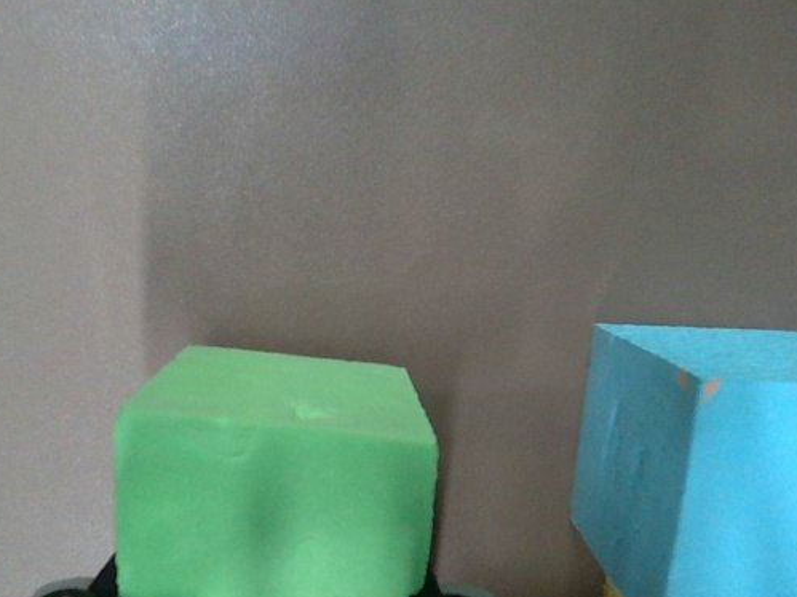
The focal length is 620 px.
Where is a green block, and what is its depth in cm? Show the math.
Pixel: (275, 474)
Endpoints: (117, 528), (430, 528)
Apparent size = 430 - 117 = 313 px
Actual size ≈ 5.9 cm
Depth = focal length * actual size / apparent size = 620 * 5.9 / 313 = 11.7 cm
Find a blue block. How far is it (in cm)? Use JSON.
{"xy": [698, 482], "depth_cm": 12.4}
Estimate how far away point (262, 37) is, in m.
0.161
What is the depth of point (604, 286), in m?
0.174
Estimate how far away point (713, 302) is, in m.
0.174
